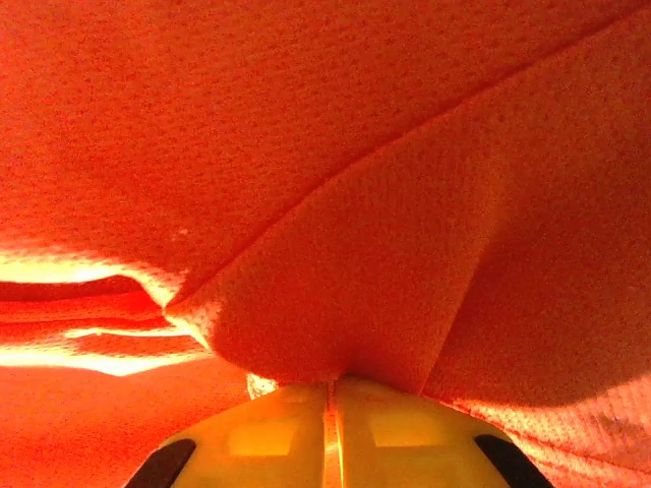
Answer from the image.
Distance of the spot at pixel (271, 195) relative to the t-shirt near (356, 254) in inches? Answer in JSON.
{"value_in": 0.7}
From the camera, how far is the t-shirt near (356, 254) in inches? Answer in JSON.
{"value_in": 2.7}
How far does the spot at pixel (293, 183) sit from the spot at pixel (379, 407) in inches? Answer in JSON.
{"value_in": 1.7}
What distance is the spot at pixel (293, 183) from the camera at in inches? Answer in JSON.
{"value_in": 2.5}
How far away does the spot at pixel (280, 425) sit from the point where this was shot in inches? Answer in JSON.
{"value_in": 2.8}
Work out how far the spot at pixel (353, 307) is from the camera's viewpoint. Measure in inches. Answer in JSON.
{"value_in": 2.9}
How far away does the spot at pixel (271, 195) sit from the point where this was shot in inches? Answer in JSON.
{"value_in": 2.6}
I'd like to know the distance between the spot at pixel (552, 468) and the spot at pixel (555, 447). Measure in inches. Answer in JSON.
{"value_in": 0.3}
